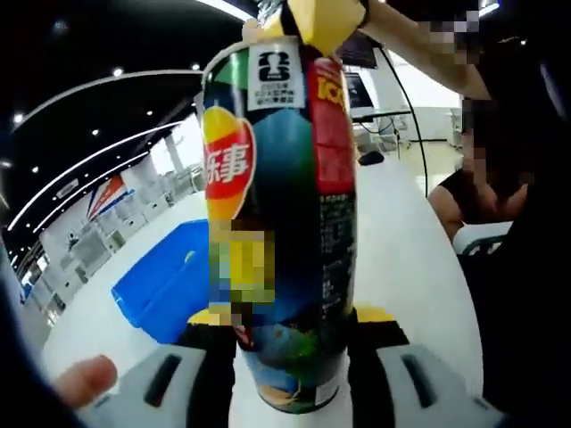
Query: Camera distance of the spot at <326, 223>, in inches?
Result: Estimated at 2.4 inches.
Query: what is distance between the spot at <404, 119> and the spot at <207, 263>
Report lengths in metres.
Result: I get 4.240 metres.
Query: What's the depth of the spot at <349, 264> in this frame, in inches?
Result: It's about 2.7 inches away.
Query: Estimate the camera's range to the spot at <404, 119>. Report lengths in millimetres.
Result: Depth: 3004 millimetres.
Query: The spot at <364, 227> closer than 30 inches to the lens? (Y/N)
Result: Y
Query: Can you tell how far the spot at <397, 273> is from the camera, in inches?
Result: 7.7 inches, roughly.
